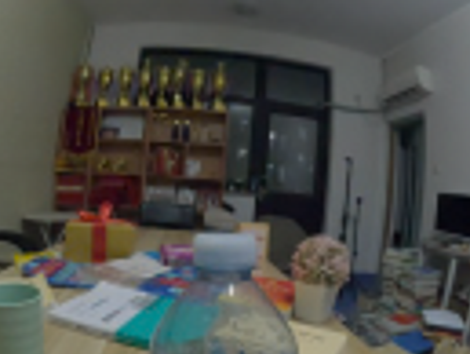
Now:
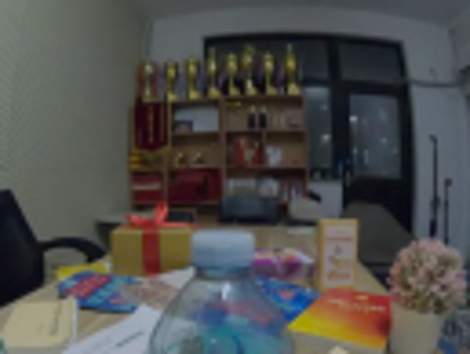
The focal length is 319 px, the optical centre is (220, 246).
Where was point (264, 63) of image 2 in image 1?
[194, 78]
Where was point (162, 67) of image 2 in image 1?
[97, 73]
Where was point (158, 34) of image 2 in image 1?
[99, 39]
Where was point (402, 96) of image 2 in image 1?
[322, 119]
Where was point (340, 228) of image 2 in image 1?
[254, 230]
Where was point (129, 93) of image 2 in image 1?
[63, 95]
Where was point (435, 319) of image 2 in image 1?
[326, 291]
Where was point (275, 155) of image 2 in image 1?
[194, 166]
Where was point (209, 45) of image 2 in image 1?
[145, 56]
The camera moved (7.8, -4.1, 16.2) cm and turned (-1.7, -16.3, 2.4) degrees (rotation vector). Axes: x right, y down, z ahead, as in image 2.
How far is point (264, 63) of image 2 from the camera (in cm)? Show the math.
Match in image 1: (194, 78)
Lens distortion: too large to triangulate
Depth ~ 293.4 cm
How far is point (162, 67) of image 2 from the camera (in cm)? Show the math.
Match in image 1: (97, 73)
Lens distortion: too large to triangulate
Depth ~ 321.7 cm
